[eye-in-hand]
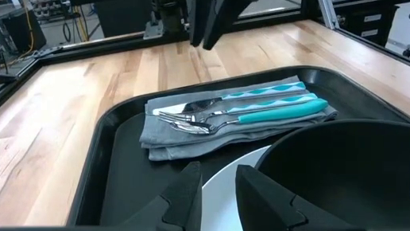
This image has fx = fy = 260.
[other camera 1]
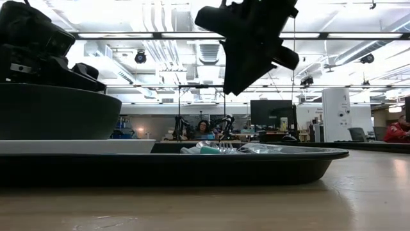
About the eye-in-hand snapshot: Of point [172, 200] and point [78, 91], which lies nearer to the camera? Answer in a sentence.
It looks like point [172, 200] is nearer.

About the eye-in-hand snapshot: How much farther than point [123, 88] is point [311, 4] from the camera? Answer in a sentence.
Point [311, 4] is 19.0 centimetres farther back.

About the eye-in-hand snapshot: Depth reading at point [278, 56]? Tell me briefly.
53.0 centimetres, roughly.

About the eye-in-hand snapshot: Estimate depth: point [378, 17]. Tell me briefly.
Approximately 72.9 centimetres.

